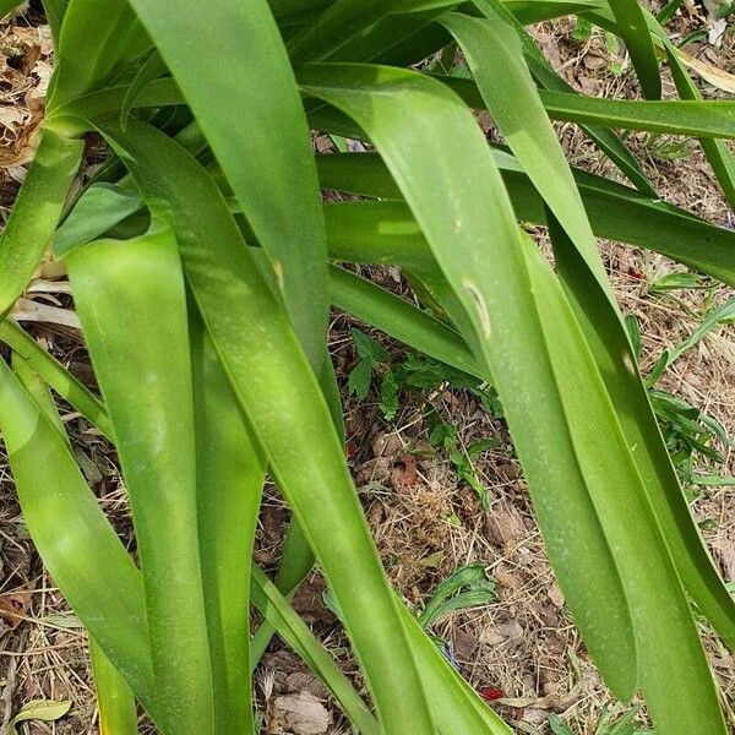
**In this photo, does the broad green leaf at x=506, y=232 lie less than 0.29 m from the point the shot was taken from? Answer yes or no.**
no

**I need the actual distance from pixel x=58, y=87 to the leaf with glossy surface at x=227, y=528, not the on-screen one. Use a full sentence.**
Pixel x=58, y=87 and the leaf with glossy surface at x=227, y=528 sit about 0.33 m from each other.

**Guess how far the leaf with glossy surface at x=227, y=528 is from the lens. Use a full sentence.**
The leaf with glossy surface at x=227, y=528 has a depth from the camera of 0.83 m.

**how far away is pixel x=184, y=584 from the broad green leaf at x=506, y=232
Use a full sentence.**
Measured in 3D, the distance from the broad green leaf at x=506, y=232 to pixel x=184, y=584 is 0.26 m.

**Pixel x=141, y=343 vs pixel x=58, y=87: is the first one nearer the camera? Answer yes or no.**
yes

